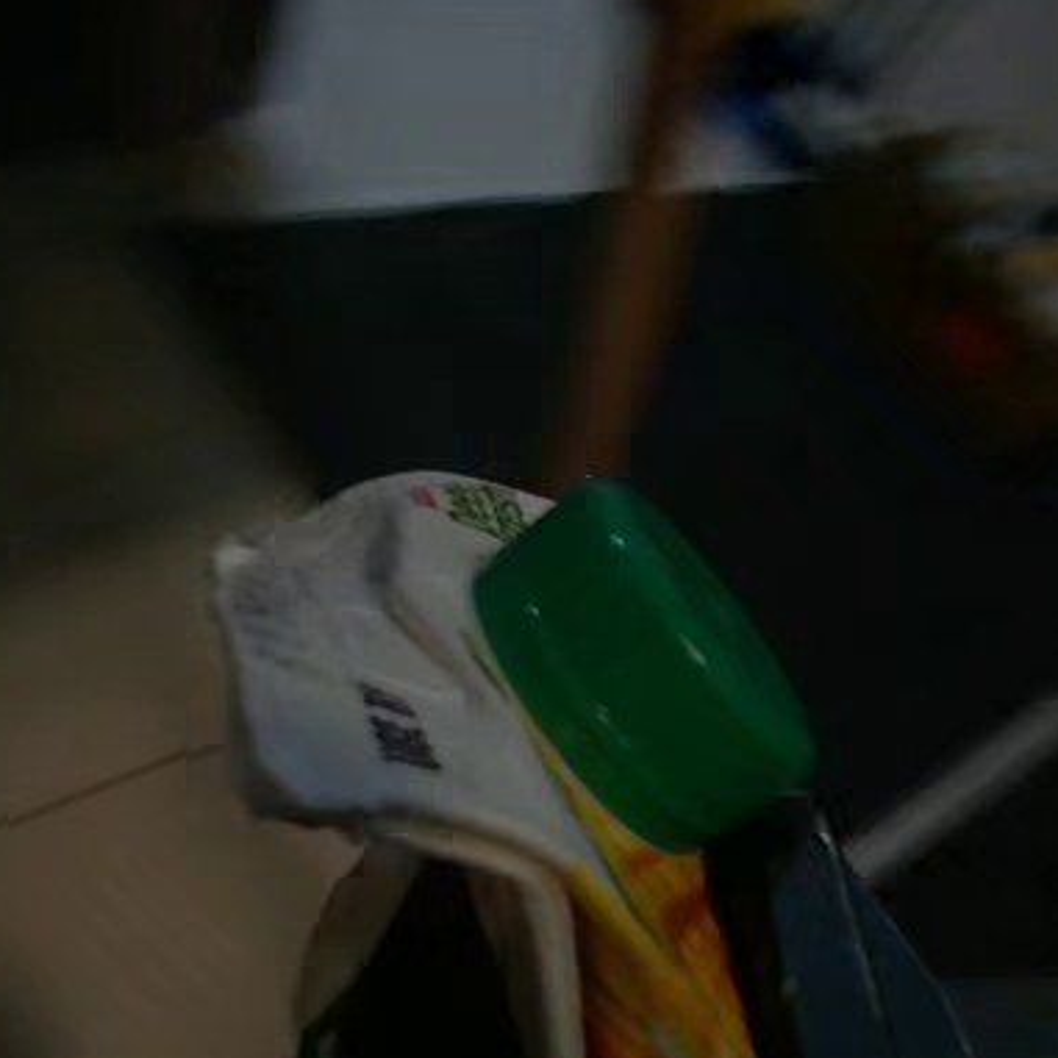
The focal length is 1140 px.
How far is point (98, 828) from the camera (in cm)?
84.5
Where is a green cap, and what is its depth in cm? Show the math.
Pixel: (637, 656)
Edge pixels: (536, 529), (751, 816)
Span in pixels = √((751 − 536)² + (816 − 529)²) = 359 px
Actual span ≈ 2.4 cm
Distance = focal length × actual span ÷ span in pixels = 1140 × 2.4 ÷ 359 = 7.6 cm
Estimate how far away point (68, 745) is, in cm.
85.5
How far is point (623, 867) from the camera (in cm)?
6.8
